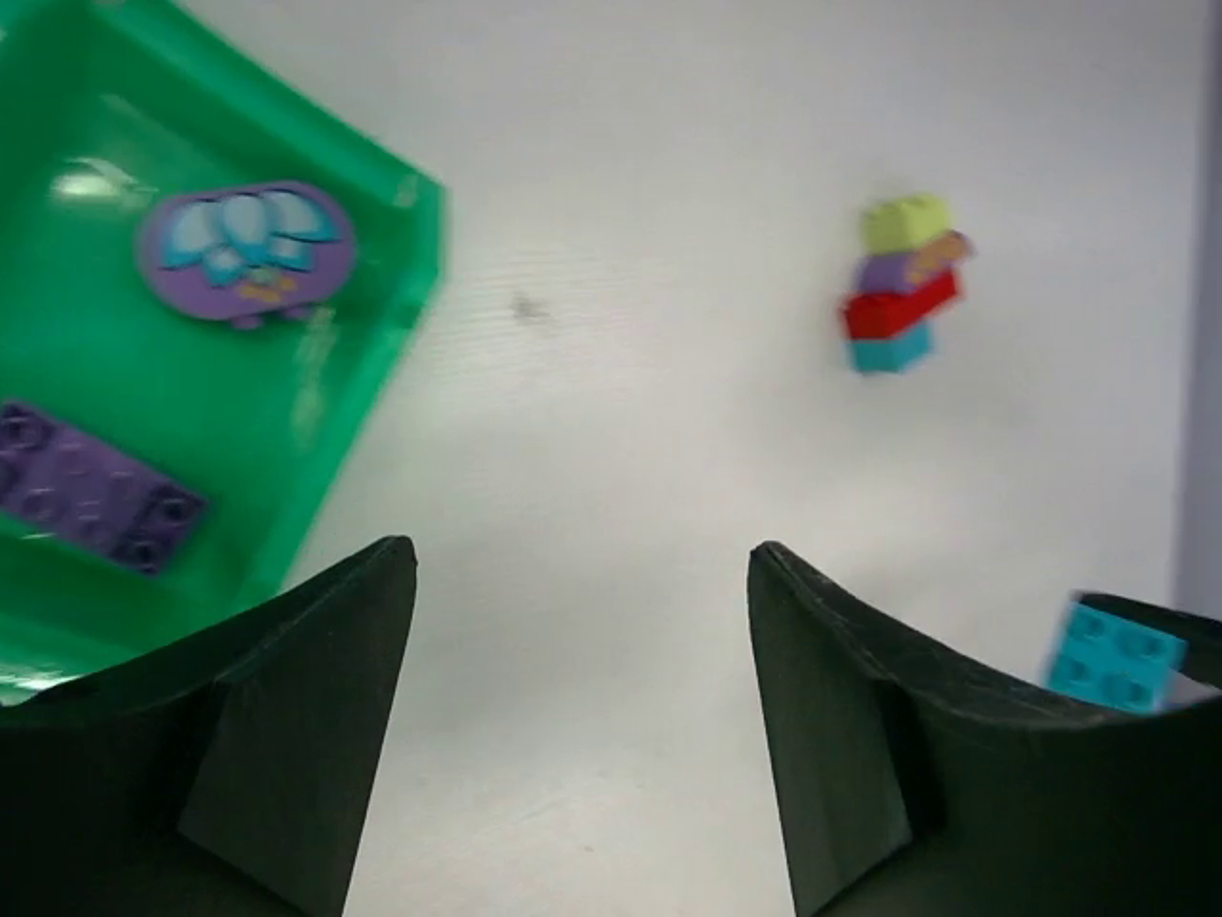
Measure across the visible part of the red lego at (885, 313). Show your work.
Actual size ~ 6.5 cm
Edges: (844, 324), (956, 295)
Size in pixels = sqrt((956 - 844)**2 + (324 - 295)**2) = 116 px
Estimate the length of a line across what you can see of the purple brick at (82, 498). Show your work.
Actual size ~ 3.1 cm
Edges: (63, 538), (108, 446)
Size in pixels = sqrt((108 - 63)**2 + (538 - 446)**2) = 102 px
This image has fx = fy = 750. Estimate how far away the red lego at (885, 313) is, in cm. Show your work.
Distance from the camera = focal length * actual size / size in pixels = 750 * 6.5 / 116 = 42.0 cm
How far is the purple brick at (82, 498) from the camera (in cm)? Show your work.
Distance from the camera = focal length * actual size / size in pixels = 750 * 3.1 / 102 = 22.8 cm
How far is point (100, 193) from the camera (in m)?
0.234
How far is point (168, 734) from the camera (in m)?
0.067
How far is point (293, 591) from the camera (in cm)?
11.2
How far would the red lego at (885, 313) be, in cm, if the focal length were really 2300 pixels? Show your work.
Distance from the camera = focal length * actual size / size in pixels = 2300 * 6.5 / 116 = 128.9 cm
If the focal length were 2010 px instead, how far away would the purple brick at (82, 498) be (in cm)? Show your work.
Distance from the camera = focal length * actual size / size in pixels = 2010 * 3.1 / 102 = 61.1 cm
